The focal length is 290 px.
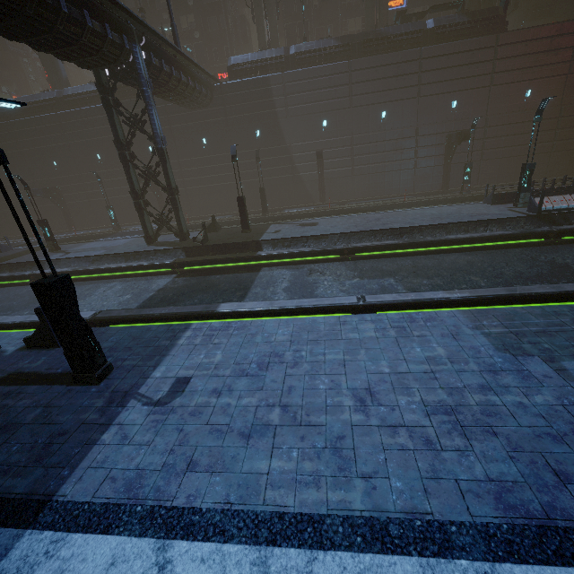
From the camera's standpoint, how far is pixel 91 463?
4.62 metres

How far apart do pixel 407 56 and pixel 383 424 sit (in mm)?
31338

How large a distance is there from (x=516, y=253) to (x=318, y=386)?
13.6 metres

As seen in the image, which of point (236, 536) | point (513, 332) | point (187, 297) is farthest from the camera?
point (187, 297)

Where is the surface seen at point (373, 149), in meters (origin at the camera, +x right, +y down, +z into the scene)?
(8.44, -13.42, 27.98)

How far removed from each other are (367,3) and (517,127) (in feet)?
59.6

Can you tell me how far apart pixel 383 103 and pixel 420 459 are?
30590mm

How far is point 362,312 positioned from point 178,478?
715 centimetres

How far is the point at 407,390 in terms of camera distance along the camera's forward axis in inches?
206

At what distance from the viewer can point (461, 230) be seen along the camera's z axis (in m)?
16.0

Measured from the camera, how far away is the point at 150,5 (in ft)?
112

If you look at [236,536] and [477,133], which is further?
[477,133]

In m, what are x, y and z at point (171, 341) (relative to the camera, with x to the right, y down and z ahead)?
(-3.15, 1.48, 7.83)

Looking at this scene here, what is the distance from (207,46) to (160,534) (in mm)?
46304

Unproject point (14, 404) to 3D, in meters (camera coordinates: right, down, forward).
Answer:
(-5.87, 2.52, 6.19)

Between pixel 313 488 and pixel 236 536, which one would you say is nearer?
pixel 236 536

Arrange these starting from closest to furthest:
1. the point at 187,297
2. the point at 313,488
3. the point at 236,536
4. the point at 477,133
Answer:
the point at 236,536
the point at 313,488
the point at 187,297
the point at 477,133

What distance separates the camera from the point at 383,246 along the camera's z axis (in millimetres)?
15125

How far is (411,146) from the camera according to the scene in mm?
27547

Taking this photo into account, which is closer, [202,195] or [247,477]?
[247,477]

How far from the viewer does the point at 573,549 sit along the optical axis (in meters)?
2.99

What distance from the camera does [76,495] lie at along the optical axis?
416 cm

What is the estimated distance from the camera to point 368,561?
3.09m
